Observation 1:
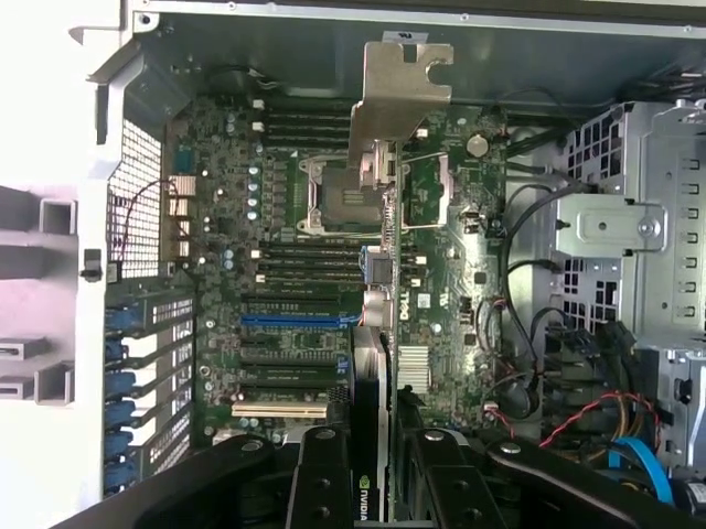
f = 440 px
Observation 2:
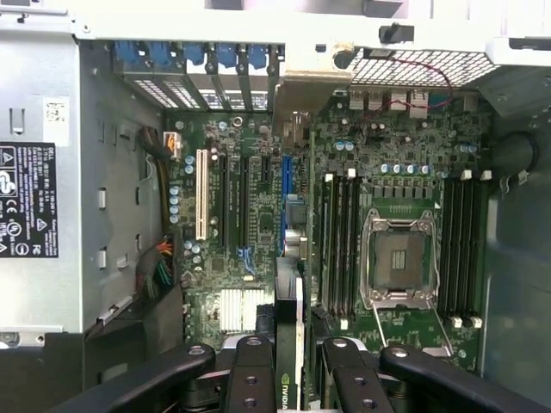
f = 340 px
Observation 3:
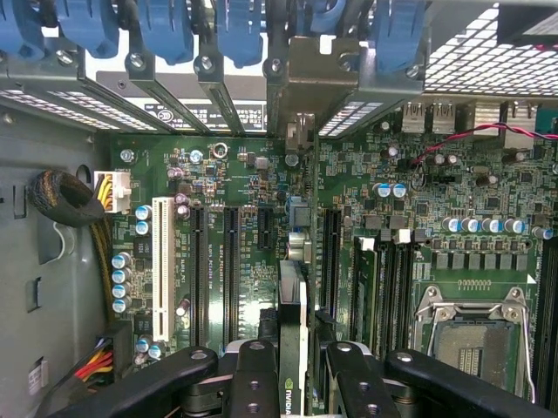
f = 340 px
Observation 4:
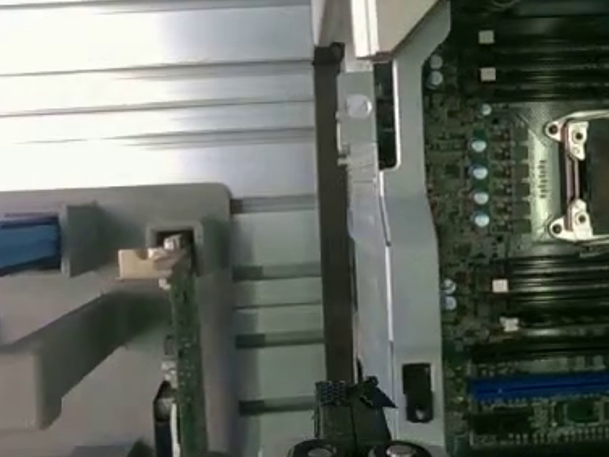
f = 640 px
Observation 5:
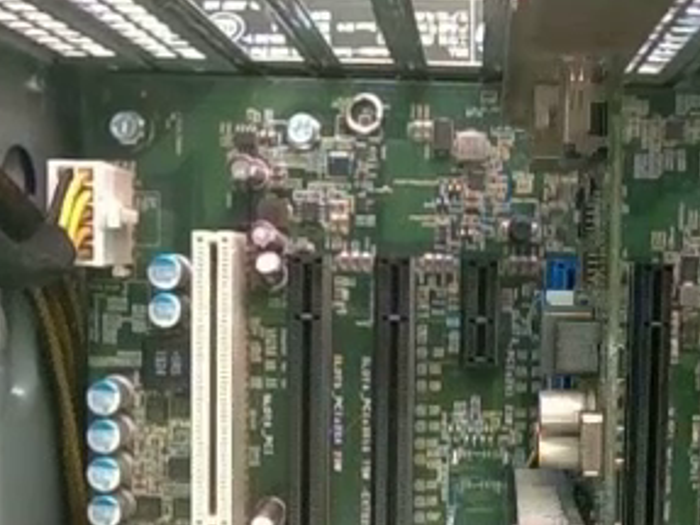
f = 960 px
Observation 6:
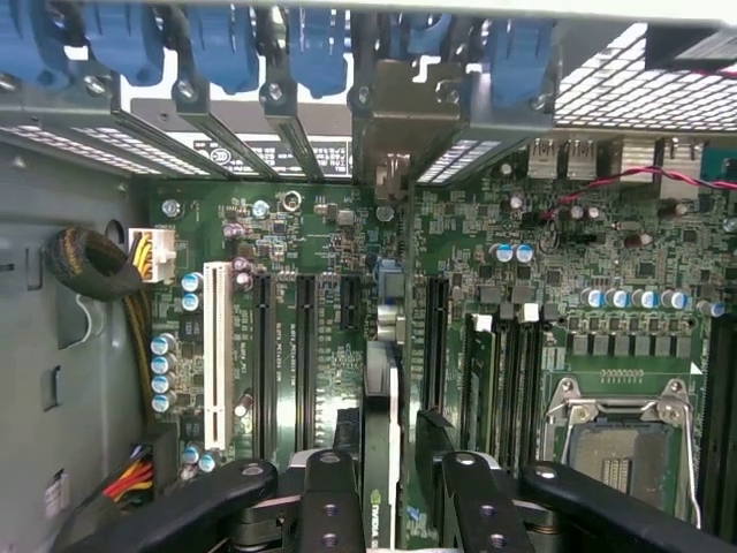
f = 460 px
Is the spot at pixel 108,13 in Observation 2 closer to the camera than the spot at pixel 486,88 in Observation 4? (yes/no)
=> yes
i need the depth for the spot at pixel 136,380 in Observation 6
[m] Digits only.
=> 0.214
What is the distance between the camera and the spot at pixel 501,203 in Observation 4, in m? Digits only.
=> 0.356
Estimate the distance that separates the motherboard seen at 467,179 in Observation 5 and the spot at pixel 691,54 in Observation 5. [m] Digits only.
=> 0.061
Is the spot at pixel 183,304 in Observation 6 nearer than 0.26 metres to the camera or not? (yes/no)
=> yes
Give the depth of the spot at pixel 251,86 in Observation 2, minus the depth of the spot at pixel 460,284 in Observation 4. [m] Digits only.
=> -0.108
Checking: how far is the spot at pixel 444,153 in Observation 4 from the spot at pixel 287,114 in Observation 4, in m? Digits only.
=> 0.093
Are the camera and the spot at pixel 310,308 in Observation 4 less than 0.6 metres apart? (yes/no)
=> yes
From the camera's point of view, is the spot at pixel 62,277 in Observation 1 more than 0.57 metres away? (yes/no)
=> no
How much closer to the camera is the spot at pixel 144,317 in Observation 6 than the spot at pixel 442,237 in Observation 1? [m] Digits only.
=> 0.195
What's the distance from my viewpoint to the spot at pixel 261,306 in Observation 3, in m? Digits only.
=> 0.217
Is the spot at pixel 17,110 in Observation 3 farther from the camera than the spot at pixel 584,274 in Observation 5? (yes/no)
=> no
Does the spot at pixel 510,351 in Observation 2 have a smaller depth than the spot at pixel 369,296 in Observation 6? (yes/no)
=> no
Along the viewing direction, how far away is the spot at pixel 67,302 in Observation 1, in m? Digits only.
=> 0.412
